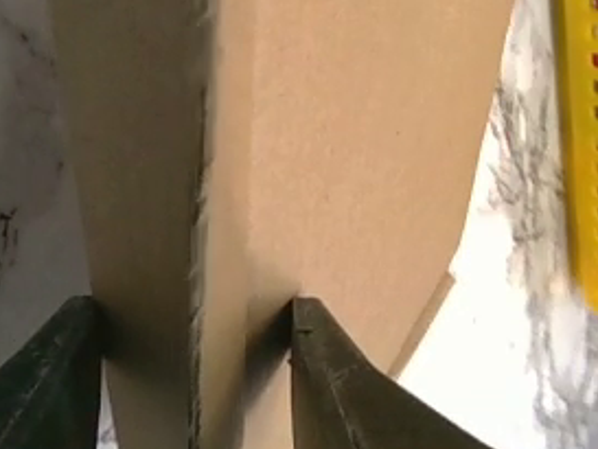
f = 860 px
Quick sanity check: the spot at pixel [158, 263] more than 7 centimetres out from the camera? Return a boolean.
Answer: true
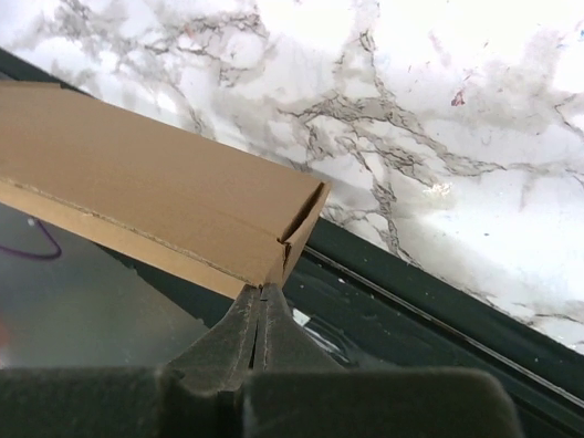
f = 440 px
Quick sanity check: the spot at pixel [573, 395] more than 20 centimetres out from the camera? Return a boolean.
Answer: true
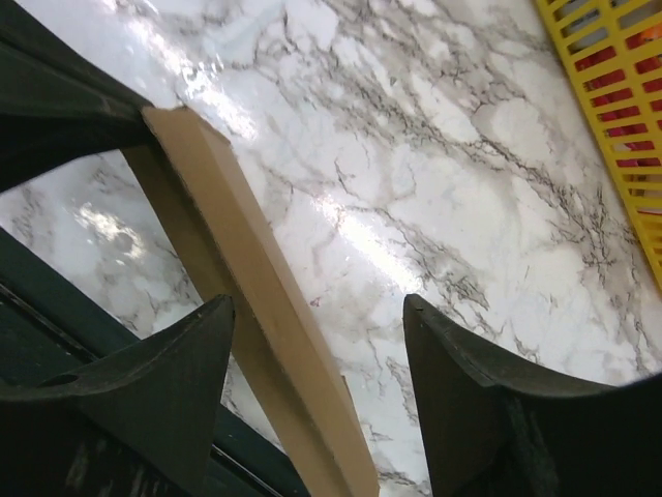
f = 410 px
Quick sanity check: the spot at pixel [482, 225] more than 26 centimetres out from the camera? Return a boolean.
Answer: true
